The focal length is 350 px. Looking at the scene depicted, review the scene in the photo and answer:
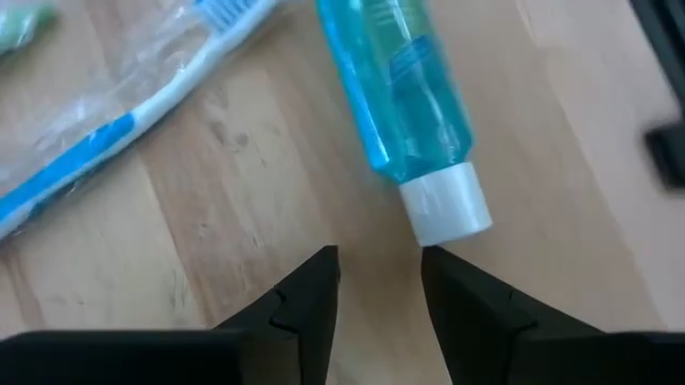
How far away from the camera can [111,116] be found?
0.109 metres

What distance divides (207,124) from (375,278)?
0.073 meters

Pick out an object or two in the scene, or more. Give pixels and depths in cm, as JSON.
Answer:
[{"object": "blue tube", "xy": [401, 102], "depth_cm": 9.9}]

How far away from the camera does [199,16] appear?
0.114 m

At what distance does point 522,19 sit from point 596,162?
0.192ft

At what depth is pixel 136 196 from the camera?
0.351 feet

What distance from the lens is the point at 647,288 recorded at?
0.119m

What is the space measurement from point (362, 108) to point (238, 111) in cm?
4.2

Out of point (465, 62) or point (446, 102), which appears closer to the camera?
point (446, 102)

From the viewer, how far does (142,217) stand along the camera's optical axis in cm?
10.6

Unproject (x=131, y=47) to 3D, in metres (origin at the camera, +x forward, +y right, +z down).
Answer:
(0.112, -0.070, -0.048)

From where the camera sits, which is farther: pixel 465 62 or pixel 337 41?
pixel 465 62

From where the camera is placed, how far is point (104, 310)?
0.102 metres

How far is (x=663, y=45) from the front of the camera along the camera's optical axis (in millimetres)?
131

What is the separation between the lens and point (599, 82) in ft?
0.416

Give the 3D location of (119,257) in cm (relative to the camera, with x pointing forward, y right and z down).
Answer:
(10.5, -6.9, 1.9)

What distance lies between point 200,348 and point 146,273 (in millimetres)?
84
